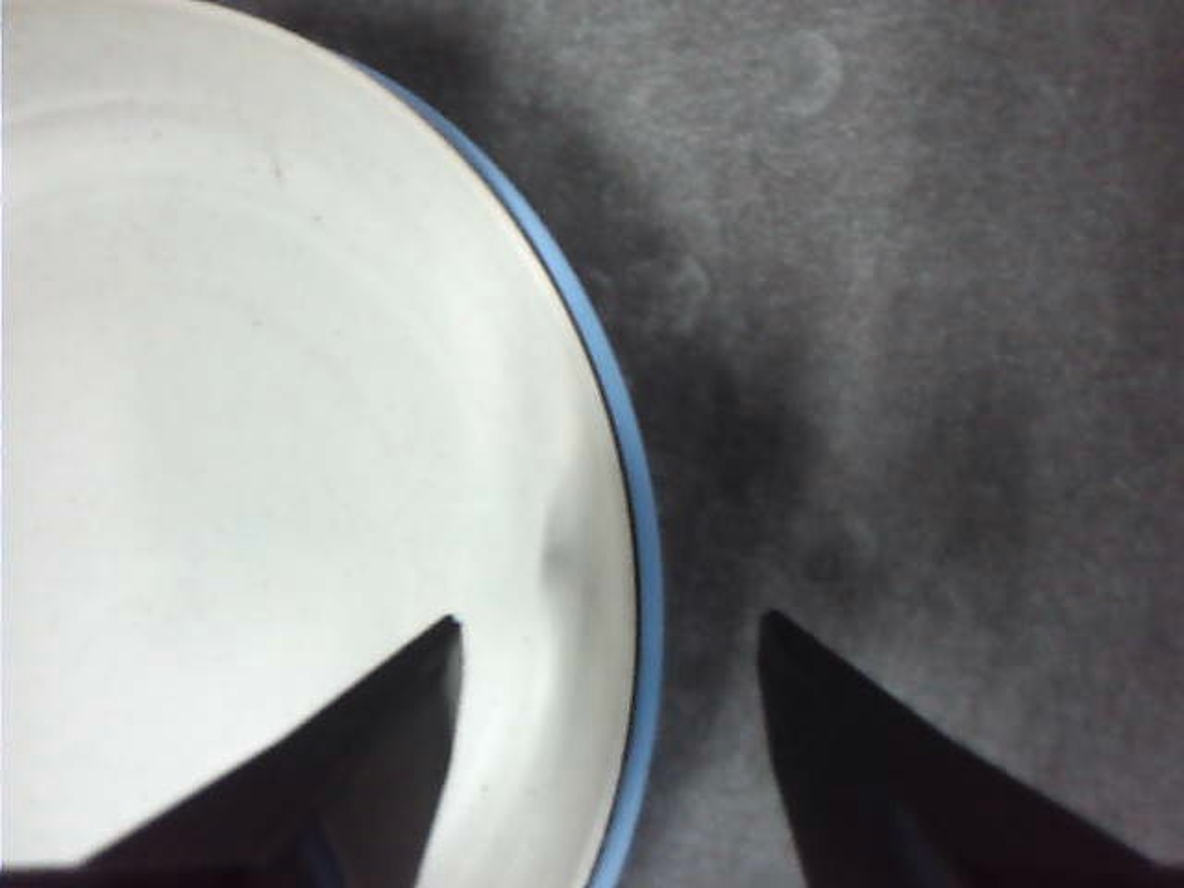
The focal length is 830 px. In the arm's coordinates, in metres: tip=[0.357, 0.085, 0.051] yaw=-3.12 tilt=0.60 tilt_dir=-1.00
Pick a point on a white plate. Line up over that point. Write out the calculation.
White plate: at (243, 426)
Spot straight below the gripper: (619, 640)
Error right in the picture ~ -0.081 m
Error up in the picture ~ 0.037 m
Picture right, in the arm's axes = (cos(yaw), sin(yaw)) = (cos(-3.12), sin(-3.12)) = (-1.000, -0.022)
Picture up, in the arm's axes = (-sin(yaw), cos(yaw)) = (0.022, -1.000)
Move = error right * picture right + error up * picture up = -0.081 * (-1.000, -0.022) + 0.037 * (0.022, -1.000) = (0.082, -0.035) m
New position = tip + move = (0.357, 0.085) + (0.082, -0.035) = (0.439, 0.050) m
Length of the move = sqrt(0.082**2 + (-0.035)**2) = 0.089 m
Lined up before moving (within 0.02 m)? 0.089 >= 0.02, so no
